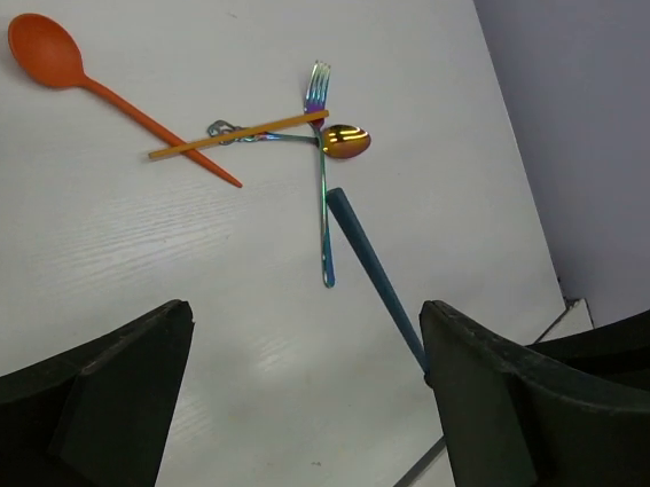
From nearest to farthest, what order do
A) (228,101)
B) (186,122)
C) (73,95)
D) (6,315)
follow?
(6,315), (73,95), (186,122), (228,101)

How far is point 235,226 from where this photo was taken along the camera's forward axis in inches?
14.08

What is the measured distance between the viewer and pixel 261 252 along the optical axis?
1.211ft

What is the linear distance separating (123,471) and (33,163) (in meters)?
0.24

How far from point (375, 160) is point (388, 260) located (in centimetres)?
10.7

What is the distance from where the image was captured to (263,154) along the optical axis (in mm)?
387

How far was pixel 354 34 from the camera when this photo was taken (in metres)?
0.49

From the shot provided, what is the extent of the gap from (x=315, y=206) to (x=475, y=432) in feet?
1.07

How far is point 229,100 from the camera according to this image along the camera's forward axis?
0.38 metres

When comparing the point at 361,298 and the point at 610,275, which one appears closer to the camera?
the point at 361,298

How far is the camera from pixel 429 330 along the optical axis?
5.59 inches

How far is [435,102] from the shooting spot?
0.57 metres

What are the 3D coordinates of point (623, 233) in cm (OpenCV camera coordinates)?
(45.4, -1.6, 68.0)

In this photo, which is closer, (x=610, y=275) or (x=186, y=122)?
(x=186, y=122)

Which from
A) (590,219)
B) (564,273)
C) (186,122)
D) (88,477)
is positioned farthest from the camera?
(564,273)

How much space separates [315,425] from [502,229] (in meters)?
0.40

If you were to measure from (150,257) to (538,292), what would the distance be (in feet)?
1.85

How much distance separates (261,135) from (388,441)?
1.000 feet

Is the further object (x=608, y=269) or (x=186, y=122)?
(x=608, y=269)

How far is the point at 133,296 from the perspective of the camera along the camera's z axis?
0.30m

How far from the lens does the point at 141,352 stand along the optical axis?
4.31 inches

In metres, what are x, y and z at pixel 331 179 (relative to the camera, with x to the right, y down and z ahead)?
(0.007, -0.061, 0.434)

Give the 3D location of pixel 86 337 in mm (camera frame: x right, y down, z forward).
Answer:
(-149, 59, 276)
